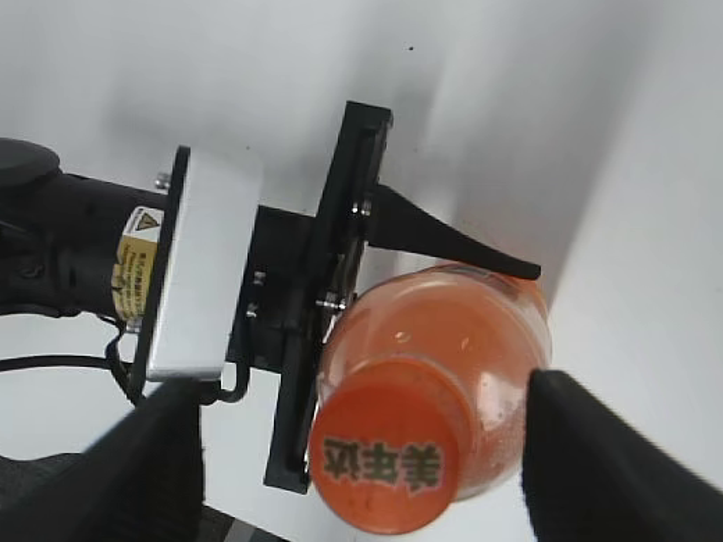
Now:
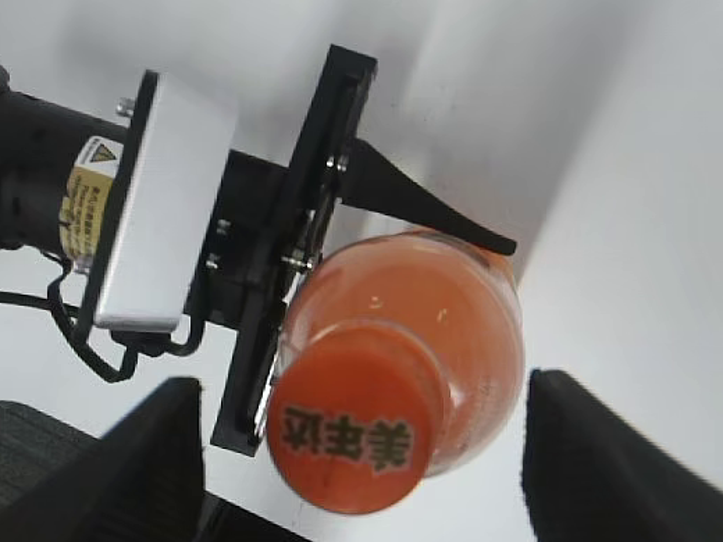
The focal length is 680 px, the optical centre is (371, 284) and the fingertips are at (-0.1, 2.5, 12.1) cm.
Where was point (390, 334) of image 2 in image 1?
[415, 365]
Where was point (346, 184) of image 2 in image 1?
[372, 227]
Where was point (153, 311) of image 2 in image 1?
[199, 362]
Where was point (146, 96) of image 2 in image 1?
[180, 169]
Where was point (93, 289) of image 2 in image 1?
[144, 347]
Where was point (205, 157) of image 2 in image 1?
[234, 219]
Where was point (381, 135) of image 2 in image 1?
[405, 179]
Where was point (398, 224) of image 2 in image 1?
[427, 260]
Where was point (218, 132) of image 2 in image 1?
[245, 195]
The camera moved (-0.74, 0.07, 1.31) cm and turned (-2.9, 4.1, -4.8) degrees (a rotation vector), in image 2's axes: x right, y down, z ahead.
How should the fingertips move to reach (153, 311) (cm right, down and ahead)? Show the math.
Same point in image 1: (199, 362)
Lens distortion: small
Corrected for the turn = (199, 362) rotated by (2.9, -4.1, 4.8) degrees = (142, 312)
Disparity in x = 142 - 153 = -11 px
Pixels from centre = 142 - 371 = -229 px
Depth = (focal length × move right - pixels from centre × move ahead) / disparity = (680 × (-0.74) - (-229) × 1.31) / (-11) = (-503.2 - (-299.99)) / (-11) = -203.21 / (-11) = 18.5 cm
Right of the camera = (x - centre x) × depth / focal length = (153 - 371) × 18.5 / 680 = -5.9 cm
Down from the camera = (y - centre y) × depth / focal length = (311 - 284) × 18.5 / 680 = 0.7 cm
From the fingertips = (right, down, depth) - fingertips = (-5.9, 0.7, 18.5) - (-0.1, 2.5, 12.1) = (-5.8, -1.8, 6.4) cm
If I closed now, would that point be between the fingertips? no
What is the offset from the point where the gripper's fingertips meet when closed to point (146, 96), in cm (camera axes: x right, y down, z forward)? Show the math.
Same point in image 1: (180, 169)
Lens distortion: small, but the parallax is too slight for a reliable depth
Depth ≈ 17.5 cm
Right of the camera = (x - centre x) × depth / focal length = (146 - 371) × 17.5 / 680 = -5.8 cm
Down from the camera = (y - centre y) × depth / focal length = (96 - 284) × 17.5 / 680 = -4.8 cm
From the fingertips = (right, down, depth) - fingertips = (-5.8, -4.8, 17.5) - (-0.1, 2.5, 12.1) = (-5.7, -7.3, 5.4) cm
If I closed now, would that point be between the fingertips? no
